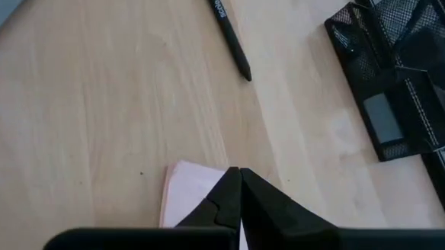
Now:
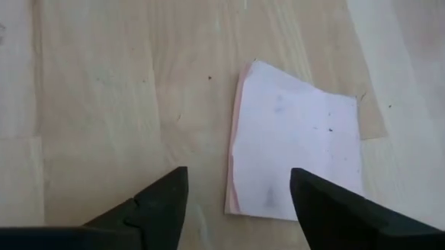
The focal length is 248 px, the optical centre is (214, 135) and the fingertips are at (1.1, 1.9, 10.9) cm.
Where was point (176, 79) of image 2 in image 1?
[111, 177]
